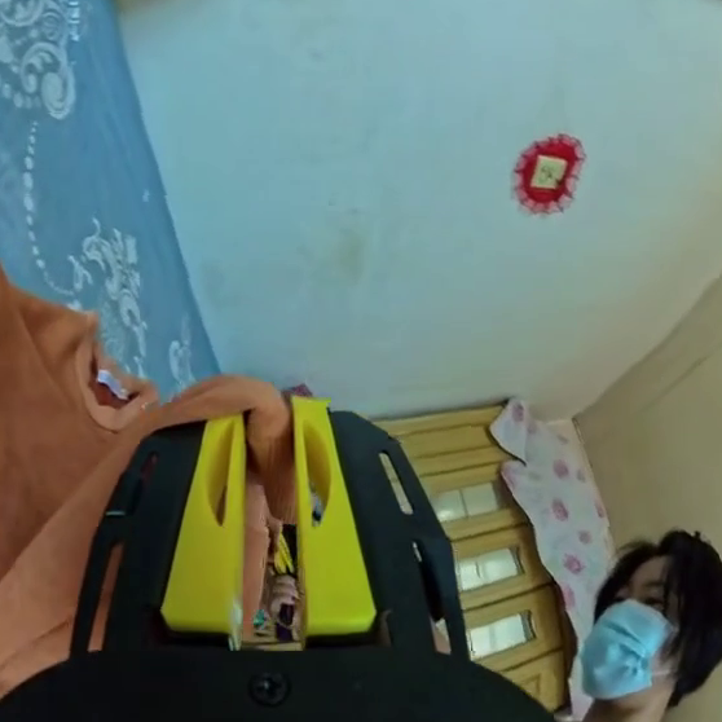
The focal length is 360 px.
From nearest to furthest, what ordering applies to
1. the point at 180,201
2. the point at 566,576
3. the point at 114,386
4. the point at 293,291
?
1. the point at 114,386
2. the point at 180,201
3. the point at 293,291
4. the point at 566,576

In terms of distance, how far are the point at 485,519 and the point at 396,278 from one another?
5.619 feet

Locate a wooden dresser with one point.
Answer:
(458, 545)

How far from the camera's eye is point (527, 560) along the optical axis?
2.137 meters

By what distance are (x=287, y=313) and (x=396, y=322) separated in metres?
0.521

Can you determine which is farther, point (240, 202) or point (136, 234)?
point (240, 202)

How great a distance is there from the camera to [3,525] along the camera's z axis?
0.177 m

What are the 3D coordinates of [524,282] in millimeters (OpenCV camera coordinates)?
(786, -377, 1678)

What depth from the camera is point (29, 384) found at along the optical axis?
0.824ft

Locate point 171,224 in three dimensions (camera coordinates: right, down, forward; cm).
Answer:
(-53.7, -42.6, 94.8)

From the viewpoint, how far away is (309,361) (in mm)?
1810

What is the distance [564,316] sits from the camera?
1978 mm

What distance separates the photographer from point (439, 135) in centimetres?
101.1

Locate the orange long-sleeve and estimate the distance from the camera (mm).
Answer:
[0, 456], 195 mm

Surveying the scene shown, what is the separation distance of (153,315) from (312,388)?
1.294 m

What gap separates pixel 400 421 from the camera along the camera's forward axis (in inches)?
100.14

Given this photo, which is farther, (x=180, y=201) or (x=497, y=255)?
(x=497, y=255)

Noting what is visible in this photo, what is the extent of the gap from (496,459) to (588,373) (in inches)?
42.42

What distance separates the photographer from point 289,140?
0.905 meters
